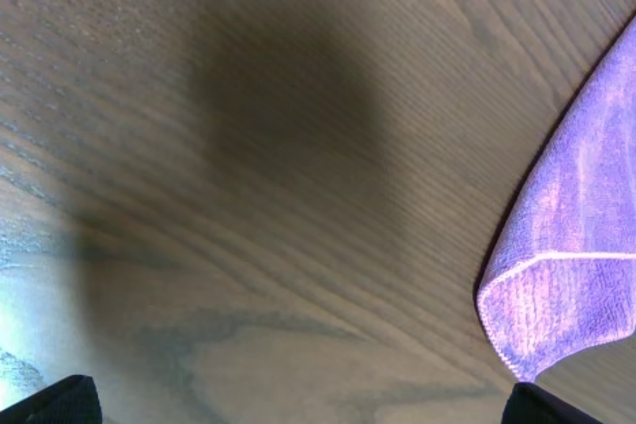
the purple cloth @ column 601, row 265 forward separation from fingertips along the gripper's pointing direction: 0.199 m
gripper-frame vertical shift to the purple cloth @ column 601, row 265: 0.075 m down
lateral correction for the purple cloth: 0.212 m right
